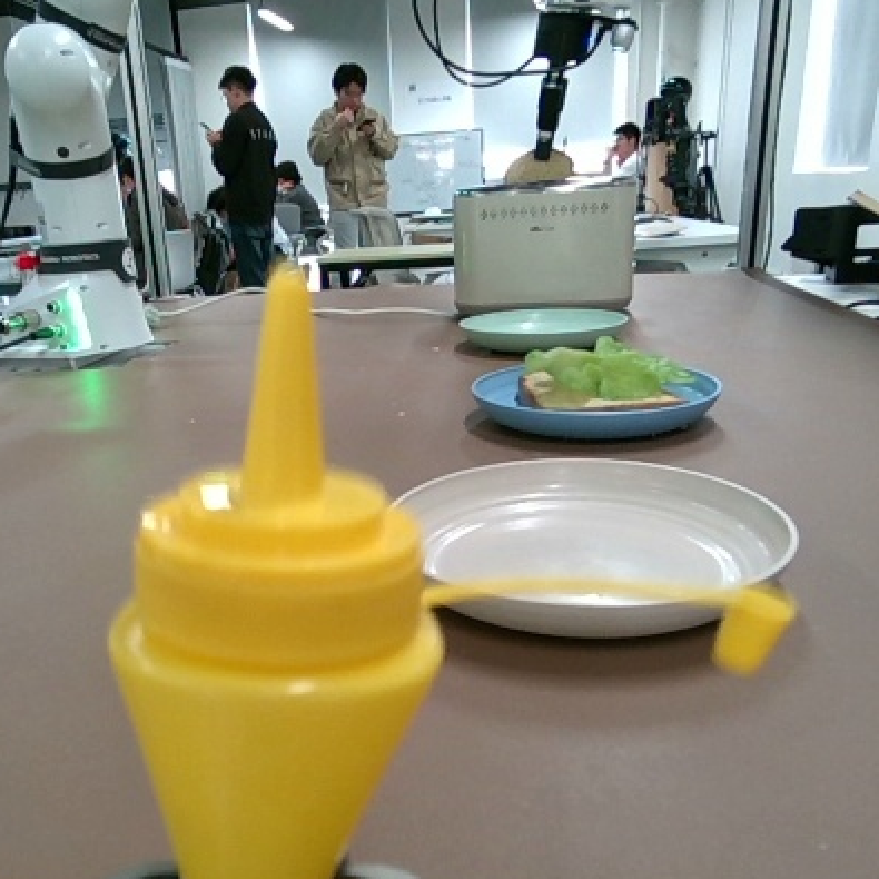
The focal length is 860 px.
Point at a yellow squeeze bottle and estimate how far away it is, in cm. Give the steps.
Pixel: (274, 642)
Edge pixels: (126, 700), (430, 616)
Apparent size = √((430 − 126)² + (700 − 616)²) = 315 px
Actual size ≈ 3.9 cm
Depth = focal length × actual size ÷ apparent size = 860 × 3.9 ÷ 315 = 10.6 cm
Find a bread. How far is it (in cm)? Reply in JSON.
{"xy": [541, 392], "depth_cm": 68.4}
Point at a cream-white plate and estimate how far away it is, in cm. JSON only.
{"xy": [610, 519], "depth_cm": 47.7}
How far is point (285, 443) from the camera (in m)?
0.10
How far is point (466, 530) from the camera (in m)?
0.48
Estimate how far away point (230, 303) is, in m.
1.61
